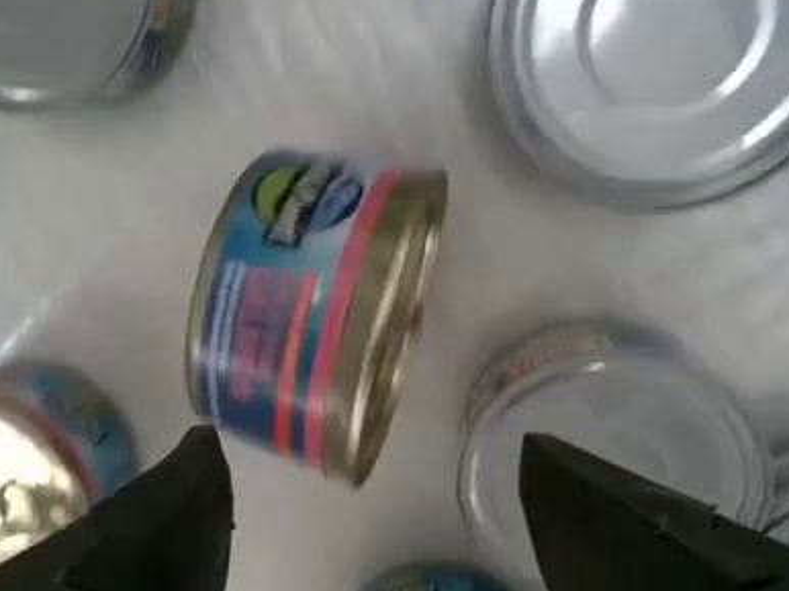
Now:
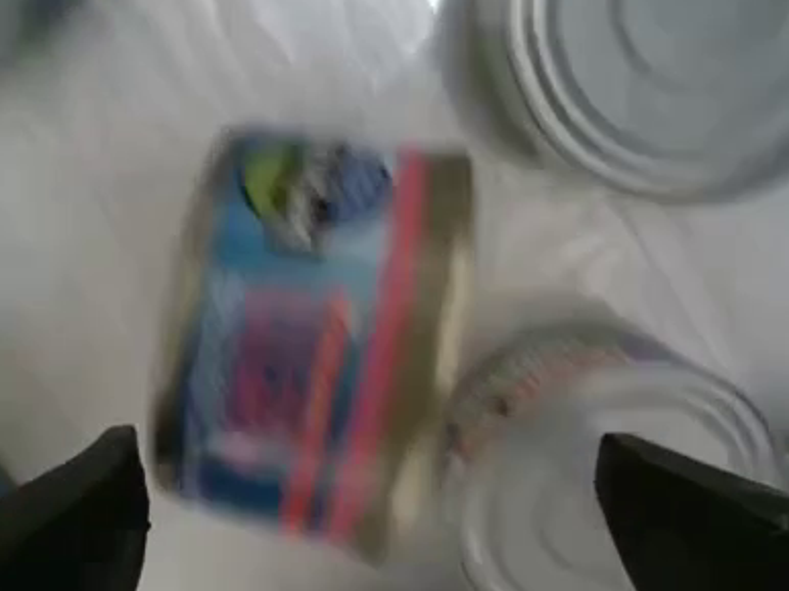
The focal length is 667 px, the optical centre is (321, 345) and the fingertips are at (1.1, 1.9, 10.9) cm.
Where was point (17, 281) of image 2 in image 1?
[133, 268]
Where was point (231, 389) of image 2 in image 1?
[235, 343]
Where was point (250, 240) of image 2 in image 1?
[252, 234]
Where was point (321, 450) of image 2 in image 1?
[293, 390]
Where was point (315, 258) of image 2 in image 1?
[295, 248]
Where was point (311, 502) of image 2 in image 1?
[292, 429]
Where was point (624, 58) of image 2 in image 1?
[593, 88]
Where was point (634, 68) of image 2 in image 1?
[602, 96]
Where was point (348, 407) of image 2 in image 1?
[312, 360]
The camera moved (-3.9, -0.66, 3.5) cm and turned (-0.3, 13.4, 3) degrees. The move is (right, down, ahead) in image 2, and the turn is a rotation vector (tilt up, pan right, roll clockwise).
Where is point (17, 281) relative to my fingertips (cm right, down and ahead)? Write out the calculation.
Same point in image 1: (133, 268)
Lens distortion: small
Without the rotation = (133, 268) rotated by (0.3, -13.4, -3) degrees = (-55, 272)
Shift in x = -55 - 17 = -72 px
Pixels from centre = -55 - 321 = -376 px
Depth = (focal length * move right - pixels from centre * move ahead) / shift = (667 * (-3.9) - (-376) * 3.5) / (-72) = (-2601.3 - (-1316)) / (-72) = -1285.3 / (-72) = 17.9 cm
Right of the camera = (x - centre x) * depth / focal length = (17 - 321) * 17.9 / 667 = -8.2 cm
Down from the camera = (y - centre y) * depth / focal length = (281 - 345) * 17.9 / 667 = -1.7 cm
From the fingertips = (right, down, depth) - fingertips = (-8.2, -1.7, 17.9) - (1.1, 1.9, 10.9) = (-9.3, -3.6, 7.0) cm
Between the fingers? no
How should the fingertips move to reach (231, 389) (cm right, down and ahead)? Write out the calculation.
Same point in image 1: (235, 343)
Lens distortion: small
Without the rotation = (235, 343) rotated by (0.3, -13.4, -3) degrees = (68, 348)
Shift in x = 68 - 231 = -163 px
Pixels from centre = 68 - 321 = -253 px
Depth = (focal length * move right - pixels from centre * move ahead) / shift = (667 * (-3.9) - (-253) * 3.5) / (-163) = (-2601.3 - (-885.5)) / (-163) = -1715.8 / (-163) = 10.5 cm
Right of the camera = (x - centre x) * depth / focal length = (231 - 321) * 10.5 / 667 = -1.4 cm
Down from the camera = (y - centre y) * depth / focal length = (389 - 345) * 10.5 / 667 = 0.7 cm
From the fingertips = (right, down, depth) - fingertips = (-1.4, 0.7, 10.5) - (1.1, 1.9, 10.9) = (-2.5, -1.2, -0.4) cm
Between the fingers? maybe
